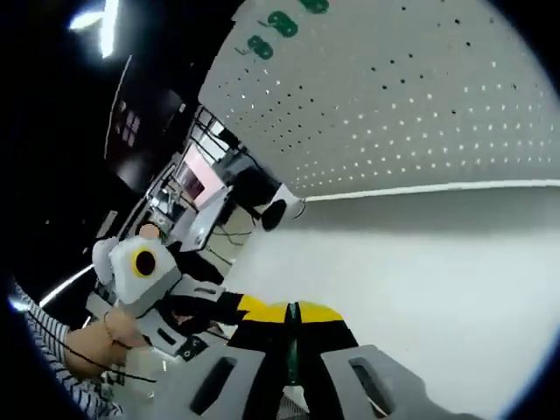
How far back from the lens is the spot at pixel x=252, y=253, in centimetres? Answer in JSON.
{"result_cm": 50.1}
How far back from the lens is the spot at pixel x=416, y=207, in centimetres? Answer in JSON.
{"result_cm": 24.5}
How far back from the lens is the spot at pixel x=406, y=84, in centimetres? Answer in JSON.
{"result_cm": 14.0}
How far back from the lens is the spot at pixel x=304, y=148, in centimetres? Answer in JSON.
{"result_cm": 32.2}
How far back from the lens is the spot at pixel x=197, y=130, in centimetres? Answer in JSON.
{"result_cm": 431.6}
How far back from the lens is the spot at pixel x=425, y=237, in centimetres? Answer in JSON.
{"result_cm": 20.8}
